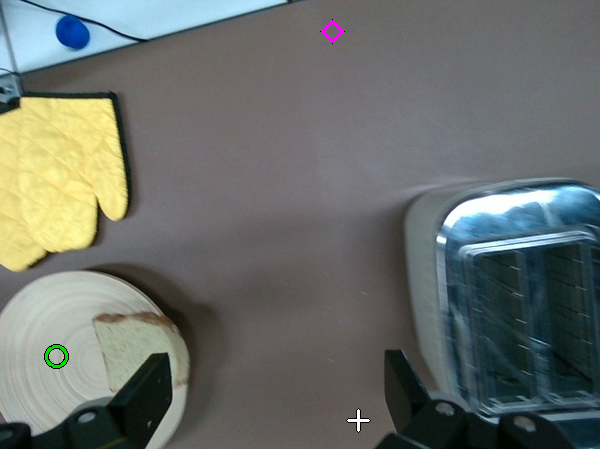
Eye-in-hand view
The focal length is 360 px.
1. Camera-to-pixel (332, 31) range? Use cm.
~48.0 cm
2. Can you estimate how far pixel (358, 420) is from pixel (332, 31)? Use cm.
~54.8 cm
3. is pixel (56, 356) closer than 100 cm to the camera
Yes
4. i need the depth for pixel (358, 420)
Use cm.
~52.6 cm
